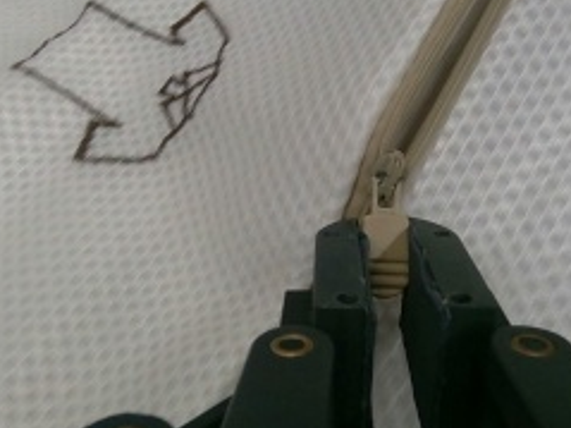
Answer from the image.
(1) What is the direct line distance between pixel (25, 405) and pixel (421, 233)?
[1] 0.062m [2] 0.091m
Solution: [2]
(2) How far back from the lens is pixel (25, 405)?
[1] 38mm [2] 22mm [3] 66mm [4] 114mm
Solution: [4]
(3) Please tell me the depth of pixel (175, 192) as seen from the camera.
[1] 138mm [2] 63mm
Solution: [1]
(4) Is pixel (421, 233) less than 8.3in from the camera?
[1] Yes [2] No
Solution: [1]
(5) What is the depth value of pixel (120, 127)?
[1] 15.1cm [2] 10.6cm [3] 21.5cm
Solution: [1]
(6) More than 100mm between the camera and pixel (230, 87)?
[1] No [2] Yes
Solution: [2]
